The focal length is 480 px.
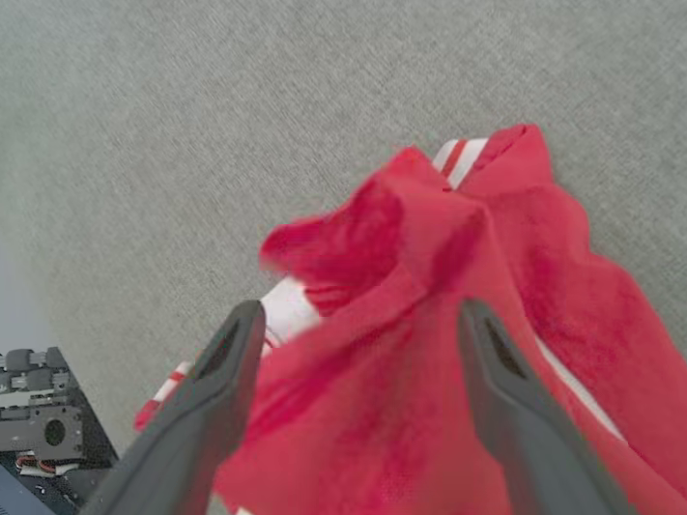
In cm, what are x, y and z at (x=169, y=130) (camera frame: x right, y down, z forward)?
(-8.0, -5.8, 21.9)

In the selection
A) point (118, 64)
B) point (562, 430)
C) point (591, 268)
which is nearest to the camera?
point (562, 430)

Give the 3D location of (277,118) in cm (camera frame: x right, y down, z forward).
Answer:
(-2.7, -5.9, 20.0)

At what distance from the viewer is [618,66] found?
0.534 feet

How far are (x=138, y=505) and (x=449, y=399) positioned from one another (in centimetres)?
9.5

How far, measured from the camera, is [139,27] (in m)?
0.231

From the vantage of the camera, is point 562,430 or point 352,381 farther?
point 352,381

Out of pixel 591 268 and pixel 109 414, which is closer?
pixel 591 268

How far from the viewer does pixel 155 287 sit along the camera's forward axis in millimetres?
221

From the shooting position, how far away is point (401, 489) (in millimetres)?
141

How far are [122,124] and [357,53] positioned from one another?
121 mm

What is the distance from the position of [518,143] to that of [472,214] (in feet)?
0.135

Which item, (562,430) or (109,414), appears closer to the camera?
(562,430)

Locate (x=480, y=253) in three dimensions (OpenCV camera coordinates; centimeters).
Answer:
(3.8, -0.1, 13.3)

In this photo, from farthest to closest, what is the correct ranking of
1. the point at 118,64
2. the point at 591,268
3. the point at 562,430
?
the point at 118,64, the point at 591,268, the point at 562,430

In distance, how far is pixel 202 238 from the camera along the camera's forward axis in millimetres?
210

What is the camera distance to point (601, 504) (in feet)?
0.202

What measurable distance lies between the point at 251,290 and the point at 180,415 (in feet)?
0.410

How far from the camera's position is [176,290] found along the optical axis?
0.708 feet

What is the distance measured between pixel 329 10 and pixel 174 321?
152 mm

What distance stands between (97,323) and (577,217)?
21.7 centimetres

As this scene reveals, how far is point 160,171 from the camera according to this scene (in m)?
0.220

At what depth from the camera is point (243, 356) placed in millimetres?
91
